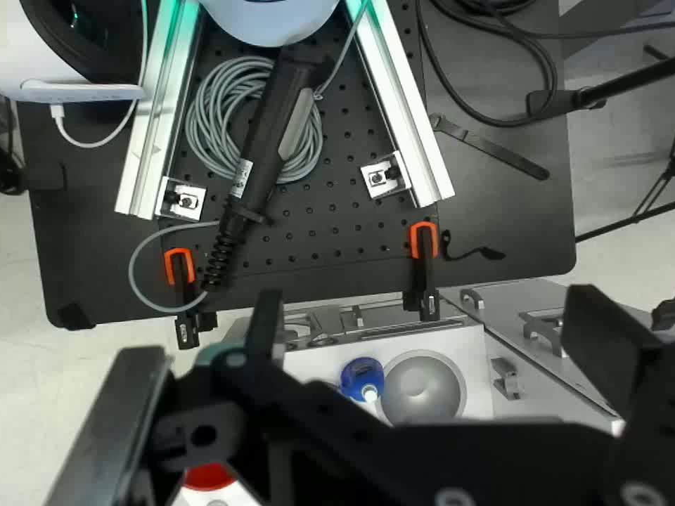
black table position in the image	column 305, row 242
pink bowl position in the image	No pink bowl in this image
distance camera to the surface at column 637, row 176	53 inches
